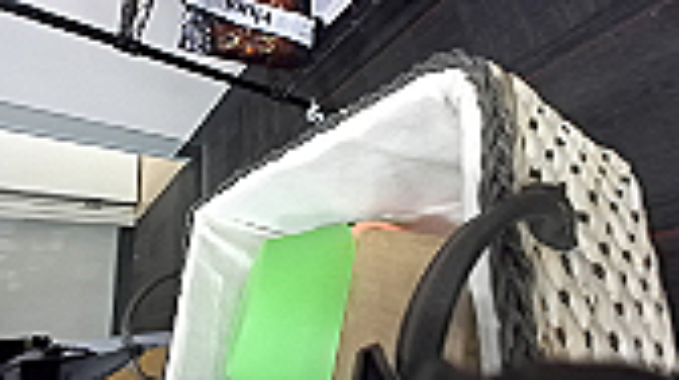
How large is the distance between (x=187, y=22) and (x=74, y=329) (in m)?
2.779

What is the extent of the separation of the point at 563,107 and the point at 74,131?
1.821m

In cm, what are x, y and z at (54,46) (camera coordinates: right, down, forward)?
(-92.6, -49.4, 117.9)

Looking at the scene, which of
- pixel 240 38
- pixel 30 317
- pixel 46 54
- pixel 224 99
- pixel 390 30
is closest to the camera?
pixel 240 38

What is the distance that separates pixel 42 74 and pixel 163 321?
1.394m

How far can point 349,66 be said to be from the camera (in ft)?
3.517

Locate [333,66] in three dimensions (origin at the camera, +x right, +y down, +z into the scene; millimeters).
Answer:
(12, -407, 1134)

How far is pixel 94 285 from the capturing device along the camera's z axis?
2713 millimetres

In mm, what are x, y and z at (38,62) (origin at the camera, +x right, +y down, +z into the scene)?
(-1021, -458, 1228)

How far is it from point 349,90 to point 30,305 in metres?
2.800

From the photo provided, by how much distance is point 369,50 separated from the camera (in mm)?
1005

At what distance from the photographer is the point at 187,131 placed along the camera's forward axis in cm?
174.7

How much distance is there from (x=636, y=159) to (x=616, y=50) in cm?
17.9

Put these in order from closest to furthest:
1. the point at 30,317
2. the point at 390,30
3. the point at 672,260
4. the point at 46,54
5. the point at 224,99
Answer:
1. the point at 672,260
2. the point at 390,30
3. the point at 46,54
4. the point at 224,99
5. the point at 30,317

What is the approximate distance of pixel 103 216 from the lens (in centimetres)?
275.1

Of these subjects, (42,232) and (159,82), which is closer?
(159,82)

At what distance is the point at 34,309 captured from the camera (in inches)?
97.40

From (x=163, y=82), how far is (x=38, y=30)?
40.5 cm

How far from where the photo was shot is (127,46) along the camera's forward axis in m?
0.741

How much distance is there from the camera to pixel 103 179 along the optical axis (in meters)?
2.797

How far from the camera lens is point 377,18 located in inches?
39.00

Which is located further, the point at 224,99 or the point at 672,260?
the point at 224,99

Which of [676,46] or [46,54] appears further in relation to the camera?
[46,54]
